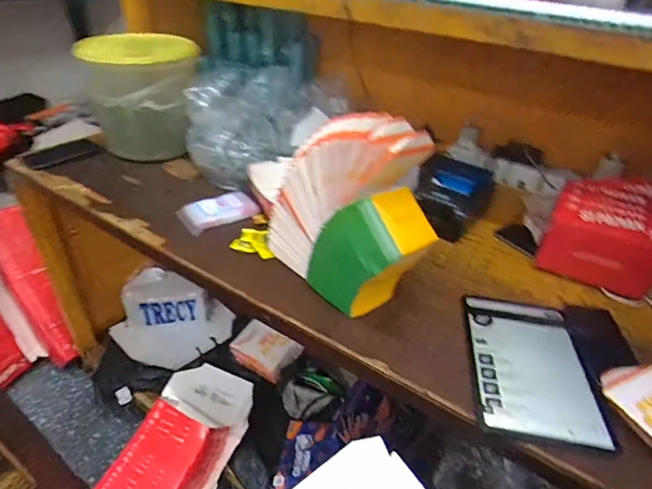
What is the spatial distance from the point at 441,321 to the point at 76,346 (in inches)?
49.82

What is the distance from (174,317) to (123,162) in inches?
22.66

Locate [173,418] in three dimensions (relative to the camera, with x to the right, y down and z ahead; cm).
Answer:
(-37.7, 43.1, 105.7)

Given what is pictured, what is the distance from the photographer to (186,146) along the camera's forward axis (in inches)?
41.26

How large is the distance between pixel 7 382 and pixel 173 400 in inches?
24.62

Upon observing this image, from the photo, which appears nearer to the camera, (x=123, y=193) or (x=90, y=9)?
(x=123, y=193)

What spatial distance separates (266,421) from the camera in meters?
1.15

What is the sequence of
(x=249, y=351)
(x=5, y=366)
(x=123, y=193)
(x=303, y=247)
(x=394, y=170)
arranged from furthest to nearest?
(x=5, y=366) > (x=249, y=351) > (x=123, y=193) > (x=303, y=247) > (x=394, y=170)

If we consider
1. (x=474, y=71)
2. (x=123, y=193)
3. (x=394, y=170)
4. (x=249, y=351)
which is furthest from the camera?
(x=249, y=351)

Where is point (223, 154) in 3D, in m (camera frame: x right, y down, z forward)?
(-0.225, -0.198, 0.937)

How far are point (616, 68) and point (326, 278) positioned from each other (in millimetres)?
491

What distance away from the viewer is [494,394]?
0.55 meters

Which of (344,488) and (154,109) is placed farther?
(154,109)

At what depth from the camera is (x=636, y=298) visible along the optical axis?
73.1cm

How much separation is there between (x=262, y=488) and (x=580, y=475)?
2.766 ft

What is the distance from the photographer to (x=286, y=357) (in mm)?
1201

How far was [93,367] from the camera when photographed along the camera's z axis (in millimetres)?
1362

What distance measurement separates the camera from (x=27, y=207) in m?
1.13

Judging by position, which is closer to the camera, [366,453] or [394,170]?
[366,453]

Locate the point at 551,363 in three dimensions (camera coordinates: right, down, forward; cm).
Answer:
(31.3, 16.6, 59.1)

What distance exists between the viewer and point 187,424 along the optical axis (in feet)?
3.44

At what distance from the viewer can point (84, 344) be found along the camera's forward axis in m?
1.36

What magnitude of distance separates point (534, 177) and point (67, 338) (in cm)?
151.1
